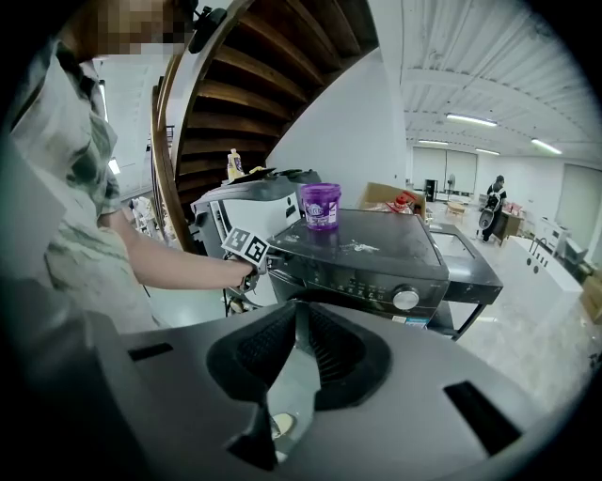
- camera proximity point x=220, y=242 vs point x=346, y=160: point x=220, y=242
- the marker cube at x=245, y=247 camera distance (feet): 1.0
- farther from viewpoint point x=294, y=297 vs the machine at x=366, y=253: point x=294, y=297
- depth of point x=384, y=135 (feet): 4.2
- point x=356, y=195 z-depth (feet): 5.6
